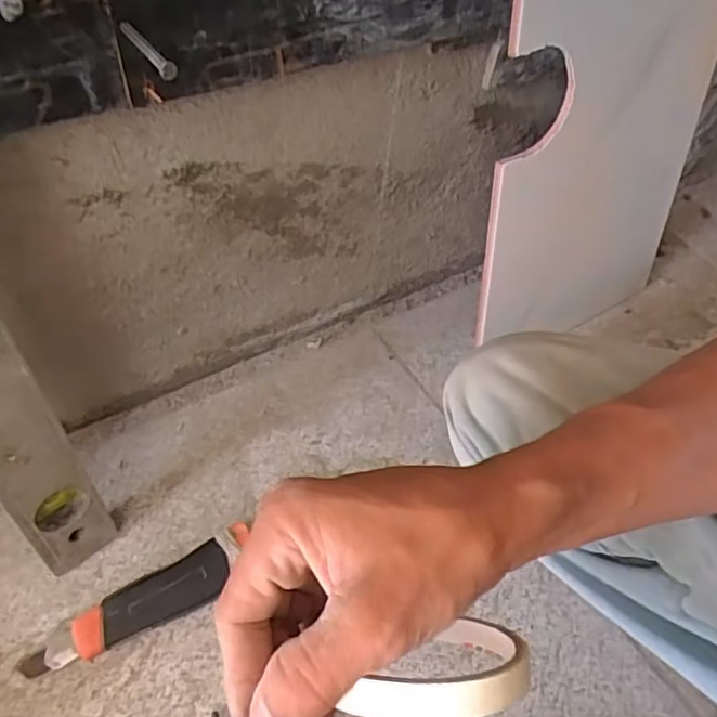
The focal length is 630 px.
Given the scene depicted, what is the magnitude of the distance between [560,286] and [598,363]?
250 mm

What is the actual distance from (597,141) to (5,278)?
18.09 inches

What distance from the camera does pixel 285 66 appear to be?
1.157 ft

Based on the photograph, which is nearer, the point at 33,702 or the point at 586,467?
the point at 586,467

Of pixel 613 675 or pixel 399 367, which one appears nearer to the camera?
pixel 613 675

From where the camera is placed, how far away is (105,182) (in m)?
0.360

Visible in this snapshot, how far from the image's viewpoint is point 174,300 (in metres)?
0.457

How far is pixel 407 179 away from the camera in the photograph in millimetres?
508

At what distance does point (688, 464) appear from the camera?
26.6 cm

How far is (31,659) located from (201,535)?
125 millimetres

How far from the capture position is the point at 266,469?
0.495 metres

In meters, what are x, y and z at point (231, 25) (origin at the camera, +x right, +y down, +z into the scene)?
(-0.065, -0.169, 0.318)

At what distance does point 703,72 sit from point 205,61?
0.429 m

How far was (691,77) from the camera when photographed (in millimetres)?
524

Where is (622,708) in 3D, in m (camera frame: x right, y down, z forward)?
(0.176, 0.233, 0.417)

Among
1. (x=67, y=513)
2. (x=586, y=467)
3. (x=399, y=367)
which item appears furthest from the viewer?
(x=399, y=367)

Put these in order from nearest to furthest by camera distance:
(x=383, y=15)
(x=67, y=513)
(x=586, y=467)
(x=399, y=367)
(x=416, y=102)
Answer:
(x=586, y=467), (x=383, y=15), (x=67, y=513), (x=416, y=102), (x=399, y=367)

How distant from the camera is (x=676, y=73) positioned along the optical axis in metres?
0.513

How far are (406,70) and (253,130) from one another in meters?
0.116

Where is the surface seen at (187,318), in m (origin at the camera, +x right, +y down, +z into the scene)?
(-0.130, -0.030, 0.477)

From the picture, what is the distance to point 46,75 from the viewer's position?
288 millimetres

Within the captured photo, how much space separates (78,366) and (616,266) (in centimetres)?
51.1
